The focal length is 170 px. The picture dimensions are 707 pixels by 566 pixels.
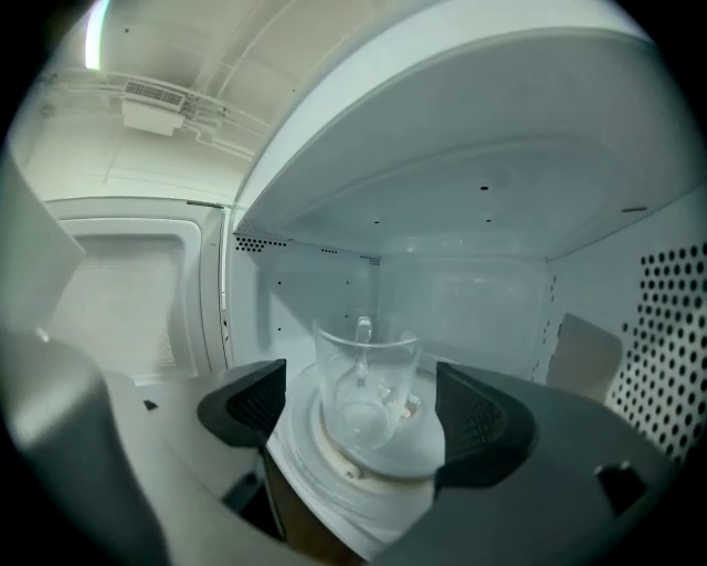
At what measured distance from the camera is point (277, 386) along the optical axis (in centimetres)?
7.0

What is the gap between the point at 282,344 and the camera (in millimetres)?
215

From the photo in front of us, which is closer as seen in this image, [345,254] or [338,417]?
[338,417]

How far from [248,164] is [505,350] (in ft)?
12.91

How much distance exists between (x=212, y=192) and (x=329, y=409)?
350.3 cm

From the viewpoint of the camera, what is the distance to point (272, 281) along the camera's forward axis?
0.20m

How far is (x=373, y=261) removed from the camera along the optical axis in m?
0.33

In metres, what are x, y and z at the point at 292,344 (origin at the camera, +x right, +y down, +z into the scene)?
(-0.094, 0.091, 0.228)

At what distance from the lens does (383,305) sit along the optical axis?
1.133 ft

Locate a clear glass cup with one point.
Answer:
(363,381)

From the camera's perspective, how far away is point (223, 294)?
0.508 ft

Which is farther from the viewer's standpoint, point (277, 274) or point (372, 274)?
point (372, 274)

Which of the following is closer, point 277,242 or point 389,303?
point 277,242

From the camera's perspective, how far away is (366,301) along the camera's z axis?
0.34 meters

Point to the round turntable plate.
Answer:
(381, 471)

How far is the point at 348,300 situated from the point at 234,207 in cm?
22.7

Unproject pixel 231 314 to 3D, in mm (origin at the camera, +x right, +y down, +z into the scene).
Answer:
(-141, 36, 161)

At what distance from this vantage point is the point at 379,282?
0.35 m

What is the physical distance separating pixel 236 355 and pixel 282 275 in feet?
0.37
